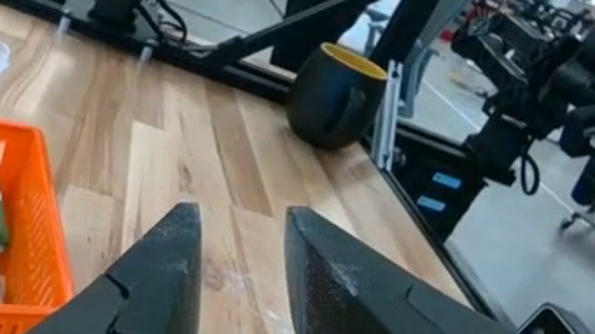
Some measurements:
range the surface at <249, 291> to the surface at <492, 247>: 2.931m
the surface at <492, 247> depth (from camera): 3.118m
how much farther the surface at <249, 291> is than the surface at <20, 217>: 0.092m
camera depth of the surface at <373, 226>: 0.570m
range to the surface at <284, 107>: 0.763m
